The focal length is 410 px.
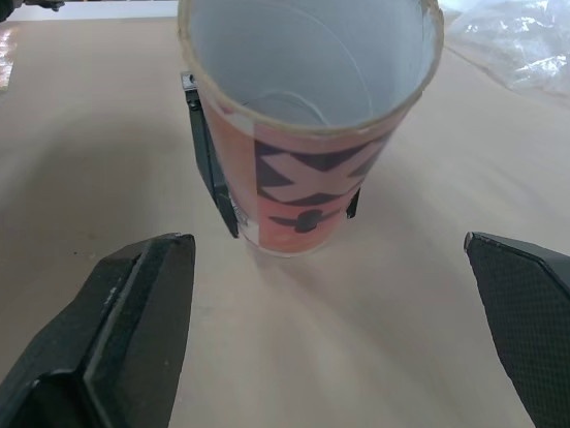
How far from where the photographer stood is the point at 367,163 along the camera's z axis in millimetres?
131

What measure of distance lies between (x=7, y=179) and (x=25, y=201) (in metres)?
0.03

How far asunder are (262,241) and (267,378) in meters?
0.06

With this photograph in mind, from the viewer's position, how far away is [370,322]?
19.4 centimetres

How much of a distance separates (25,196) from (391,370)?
0.23m

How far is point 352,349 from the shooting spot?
0.18m

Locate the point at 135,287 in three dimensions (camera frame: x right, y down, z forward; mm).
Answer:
(-24, 12, 67)

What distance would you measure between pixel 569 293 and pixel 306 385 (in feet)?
0.40

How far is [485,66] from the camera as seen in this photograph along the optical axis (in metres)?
0.49

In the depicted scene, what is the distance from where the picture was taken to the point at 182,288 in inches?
3.39

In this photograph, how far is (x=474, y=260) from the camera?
99 millimetres

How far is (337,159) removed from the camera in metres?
0.11

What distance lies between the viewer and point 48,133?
0.30 metres

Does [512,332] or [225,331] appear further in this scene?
[225,331]

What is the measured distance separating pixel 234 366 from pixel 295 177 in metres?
0.09

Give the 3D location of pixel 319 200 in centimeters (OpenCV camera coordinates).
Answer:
(1.2, -0.5, 13.9)

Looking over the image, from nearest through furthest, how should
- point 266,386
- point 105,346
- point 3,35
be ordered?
point 105,346
point 266,386
point 3,35

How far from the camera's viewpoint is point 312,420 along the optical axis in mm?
156

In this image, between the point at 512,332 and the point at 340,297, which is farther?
the point at 340,297

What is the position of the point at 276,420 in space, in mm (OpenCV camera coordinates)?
(-3, 78, 155)

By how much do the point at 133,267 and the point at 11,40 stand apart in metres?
0.47

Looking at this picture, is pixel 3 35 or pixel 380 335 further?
pixel 3 35

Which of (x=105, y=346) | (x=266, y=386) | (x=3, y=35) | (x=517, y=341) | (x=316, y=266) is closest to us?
(x=105, y=346)
